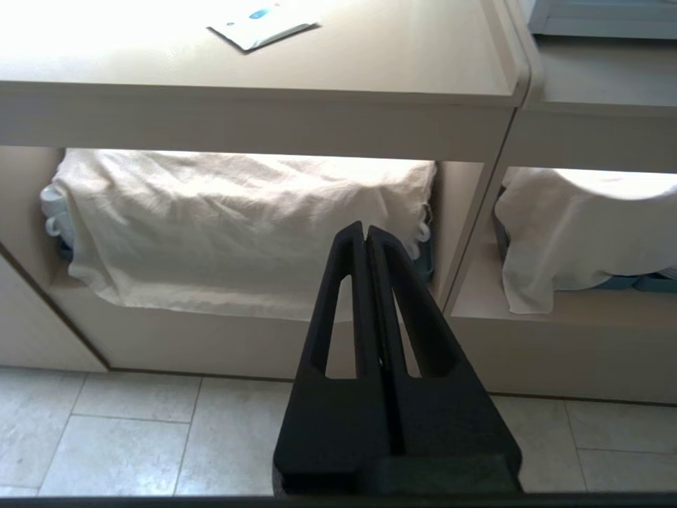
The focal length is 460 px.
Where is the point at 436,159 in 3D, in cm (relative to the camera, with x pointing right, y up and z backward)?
(12.7, 12.3, -61.0)

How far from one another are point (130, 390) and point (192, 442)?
23.2 centimetres

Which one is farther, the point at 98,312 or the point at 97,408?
the point at 97,408

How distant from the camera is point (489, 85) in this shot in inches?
21.04

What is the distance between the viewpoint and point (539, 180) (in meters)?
0.845

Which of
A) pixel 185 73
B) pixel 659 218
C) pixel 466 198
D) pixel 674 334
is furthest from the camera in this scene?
pixel 674 334

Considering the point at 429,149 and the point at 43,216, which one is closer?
the point at 429,149

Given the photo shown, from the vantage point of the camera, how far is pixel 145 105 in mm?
552

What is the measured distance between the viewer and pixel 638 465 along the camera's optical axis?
3.720 feet

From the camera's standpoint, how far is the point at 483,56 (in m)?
0.574

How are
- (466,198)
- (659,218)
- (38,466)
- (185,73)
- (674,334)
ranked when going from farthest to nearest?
1. (38,466)
2. (674,334)
3. (659,218)
4. (466,198)
5. (185,73)

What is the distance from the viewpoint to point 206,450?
113.2 cm

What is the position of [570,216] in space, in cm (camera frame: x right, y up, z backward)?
(40.7, 6.6, -82.6)

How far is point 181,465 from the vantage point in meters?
1.110

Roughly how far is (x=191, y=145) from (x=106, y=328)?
0.636m

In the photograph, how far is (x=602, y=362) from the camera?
3.391 ft

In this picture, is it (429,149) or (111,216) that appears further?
(111,216)

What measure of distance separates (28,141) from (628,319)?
3.490 feet

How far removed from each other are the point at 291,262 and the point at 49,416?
82.0 centimetres

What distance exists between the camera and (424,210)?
87.7 cm

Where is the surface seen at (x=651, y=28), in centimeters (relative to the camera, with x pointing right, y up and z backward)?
(37.6, 27.0, -57.0)

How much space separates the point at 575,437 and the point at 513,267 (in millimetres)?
550

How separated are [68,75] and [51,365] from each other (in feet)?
3.089
